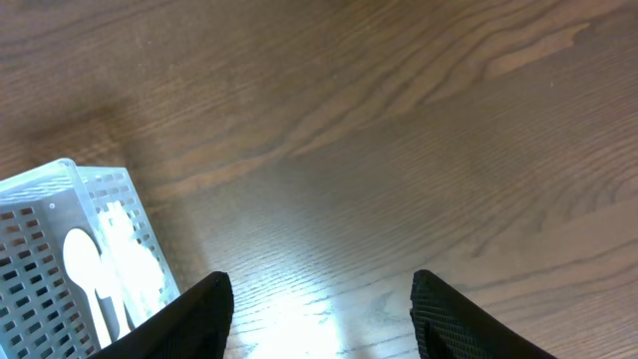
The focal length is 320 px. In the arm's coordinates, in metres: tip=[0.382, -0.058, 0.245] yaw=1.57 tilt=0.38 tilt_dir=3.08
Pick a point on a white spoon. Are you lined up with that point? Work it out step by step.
White spoon: pixel (83, 263)
Where the gripper would land: (310, 197)
Gap right in the picture: about -0.246 m
Gap up in the picture: about -0.074 m
Picture right, in the arm's axes = (cos(yaw), sin(yaw)) = (cos(1.57), sin(1.57)) = (0.001, 1.000)
Picture up, in the arm's axes = (-sin(yaw), cos(yaw)) = (-1.000, 0.001)
Move = gap right * picture right + gap up * picture up = -0.246 * (0.001, 1.000) + (-0.074) * (-1.000, 0.001) = (0.074, -0.246) m
Goal = tip + move = (0.382, -0.058) + (0.074, -0.246) = (0.456, -0.304) m
Length of the move = sqrt(0.074^2 + (-0.246)^2) = 0.257 m
Lined up (within 0.02 m)? 0.257 >= 0.02, so no
